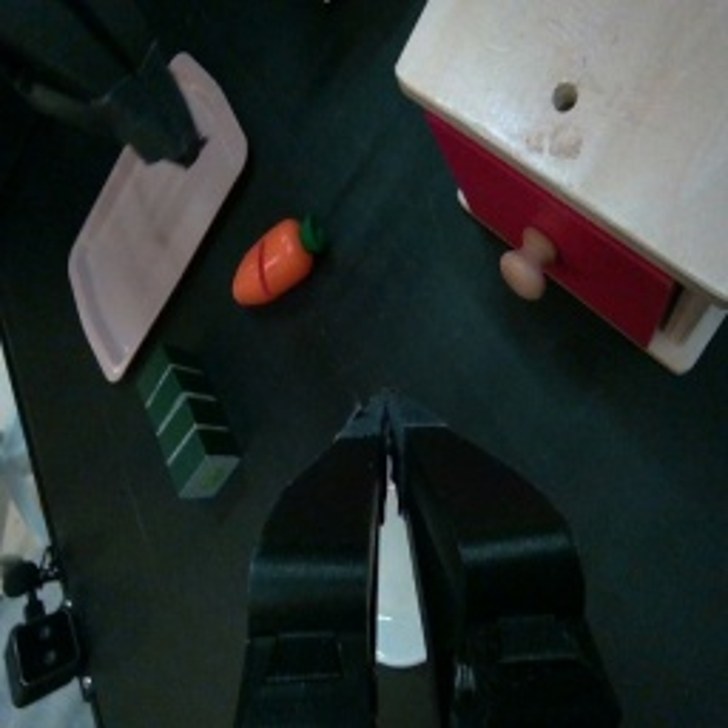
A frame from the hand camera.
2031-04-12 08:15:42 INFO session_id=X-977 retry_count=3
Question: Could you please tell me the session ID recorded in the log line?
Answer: The session ID is X-977.

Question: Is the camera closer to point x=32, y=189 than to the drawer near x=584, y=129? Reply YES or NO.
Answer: NO.

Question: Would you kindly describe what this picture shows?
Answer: It shows a dark tabletop seen past a black gripper, with a toy carrot, a segmented green block, a pinkish tray, and a wooden box with a red drawer front.

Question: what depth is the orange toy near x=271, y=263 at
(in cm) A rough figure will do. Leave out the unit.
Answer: 34

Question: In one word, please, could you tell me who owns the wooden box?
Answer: Unknown; the photo can't show who owns it.

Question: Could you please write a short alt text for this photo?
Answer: A robot gripper hovers over a dark table with toy food, a pale tray and a wooden box with a drawer.

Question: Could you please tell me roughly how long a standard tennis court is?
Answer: A standard tennis court is about 23.77 metres (78 feet) long.

